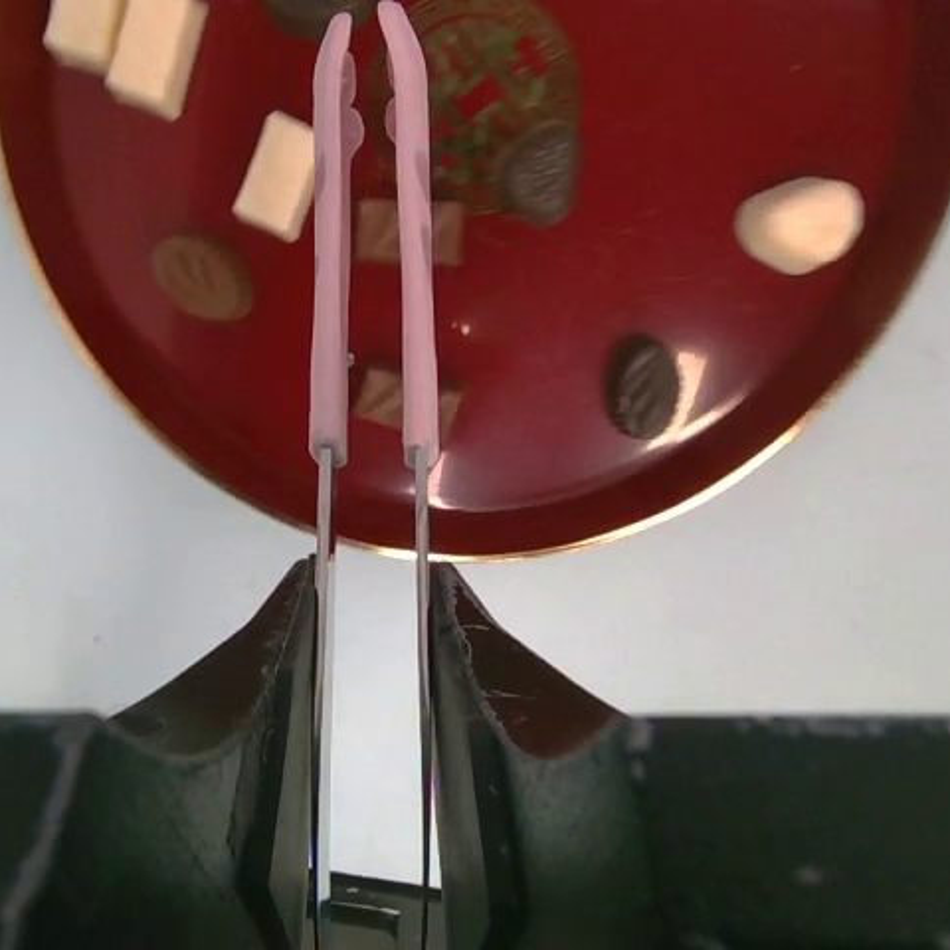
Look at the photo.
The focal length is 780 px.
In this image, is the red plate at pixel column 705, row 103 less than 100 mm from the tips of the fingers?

nope

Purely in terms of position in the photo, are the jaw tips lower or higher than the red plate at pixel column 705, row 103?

lower

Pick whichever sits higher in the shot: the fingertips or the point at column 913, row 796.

the fingertips

